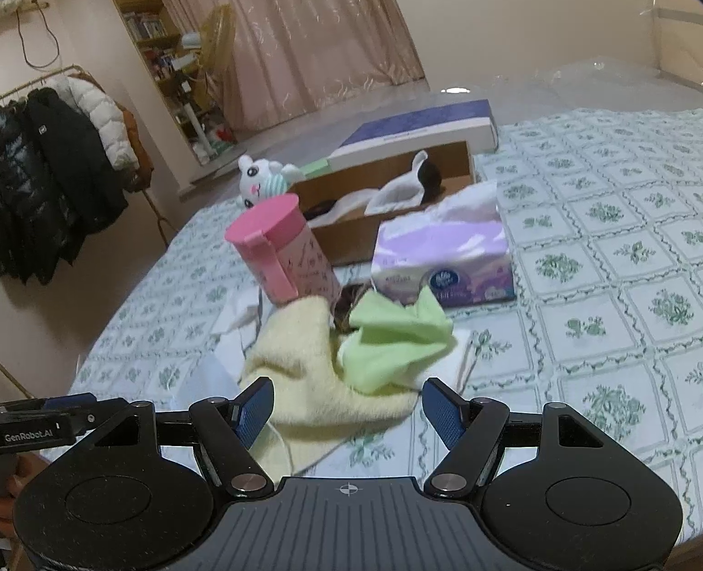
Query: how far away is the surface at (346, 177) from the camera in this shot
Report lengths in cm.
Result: It's 61.1 cm away.
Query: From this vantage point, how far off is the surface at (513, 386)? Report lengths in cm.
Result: 24.2 cm or so.
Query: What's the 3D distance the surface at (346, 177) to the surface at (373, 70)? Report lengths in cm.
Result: Around 178.0 cm, point to point.
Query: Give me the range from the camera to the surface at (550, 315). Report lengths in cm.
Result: It's 27.8 cm away.
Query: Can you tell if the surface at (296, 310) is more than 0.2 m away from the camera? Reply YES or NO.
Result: YES
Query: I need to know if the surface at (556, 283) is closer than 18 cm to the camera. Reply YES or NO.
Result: NO
